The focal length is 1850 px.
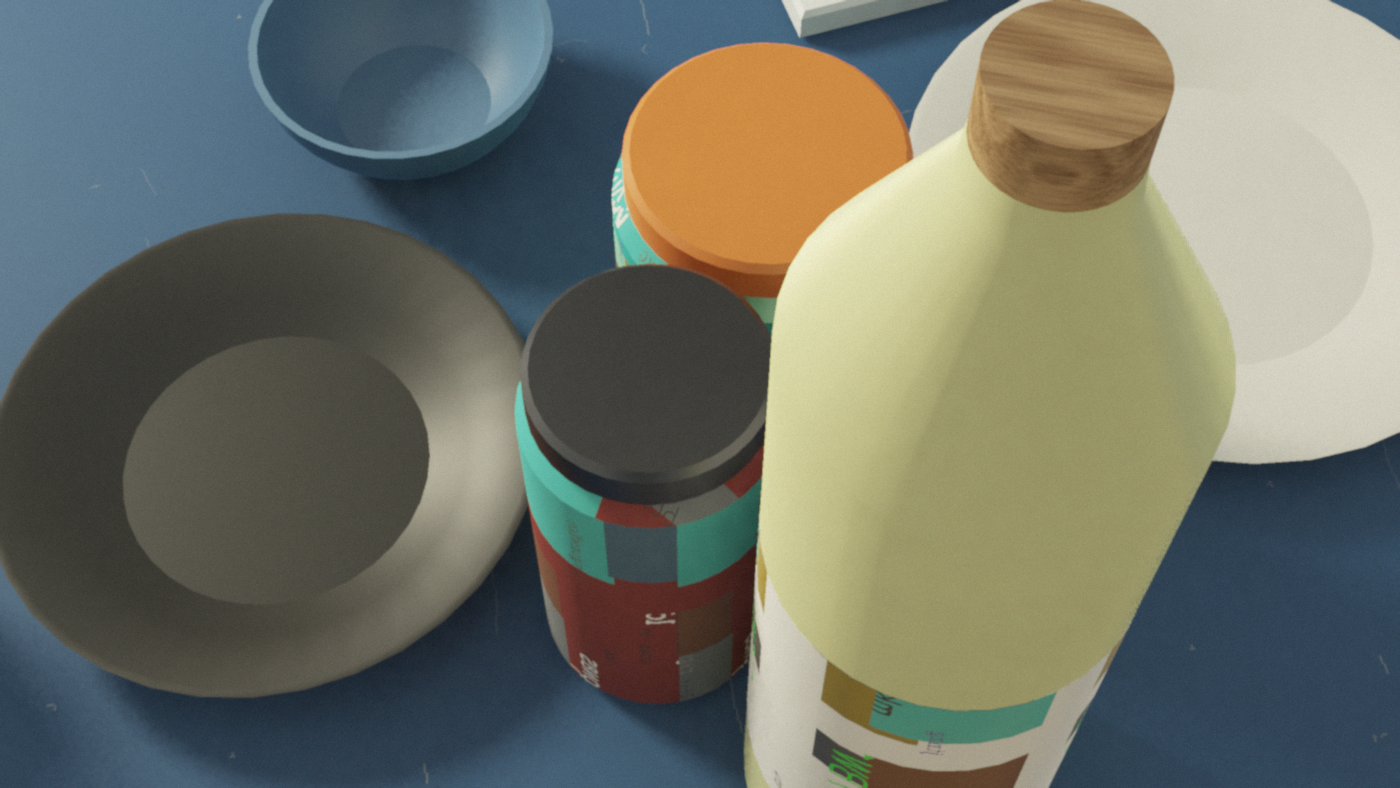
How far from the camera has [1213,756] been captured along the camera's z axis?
55.4 cm

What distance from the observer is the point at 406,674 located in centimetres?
56.6

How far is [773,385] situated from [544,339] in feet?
0.38

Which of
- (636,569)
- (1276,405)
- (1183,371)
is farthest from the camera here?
(1276,405)

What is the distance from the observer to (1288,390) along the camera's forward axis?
23.90 inches

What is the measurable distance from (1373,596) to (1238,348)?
0.09 meters

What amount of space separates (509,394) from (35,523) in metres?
0.15

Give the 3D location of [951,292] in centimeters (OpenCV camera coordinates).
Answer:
(4.2, -1.7, 31.0)

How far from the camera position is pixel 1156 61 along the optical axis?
0.939ft

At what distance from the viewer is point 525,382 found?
0.45m

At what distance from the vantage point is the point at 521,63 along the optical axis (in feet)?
2.19

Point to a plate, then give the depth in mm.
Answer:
(261, 455), 600 mm

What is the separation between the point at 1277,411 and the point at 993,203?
33.6cm

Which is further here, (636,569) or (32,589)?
(32,589)

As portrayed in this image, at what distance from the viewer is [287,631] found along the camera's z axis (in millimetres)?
563

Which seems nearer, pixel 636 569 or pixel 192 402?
pixel 636 569

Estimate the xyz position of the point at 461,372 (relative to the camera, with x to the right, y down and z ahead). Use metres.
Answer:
(-0.078, -0.007, 0.607)

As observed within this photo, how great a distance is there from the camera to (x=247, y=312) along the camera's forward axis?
0.62m

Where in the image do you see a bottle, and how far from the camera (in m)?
(982, 428), 0.318 m
